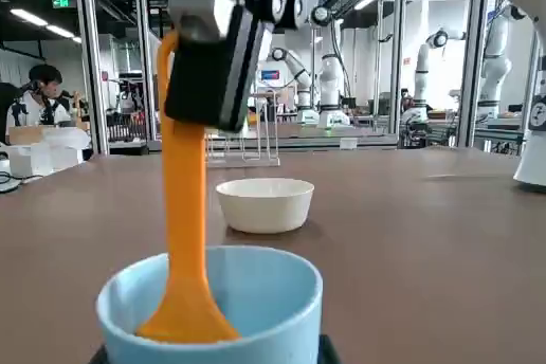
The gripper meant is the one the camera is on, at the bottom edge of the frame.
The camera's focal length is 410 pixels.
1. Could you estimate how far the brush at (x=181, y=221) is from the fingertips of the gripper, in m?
0.060 m away.
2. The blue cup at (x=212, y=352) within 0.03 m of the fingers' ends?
no
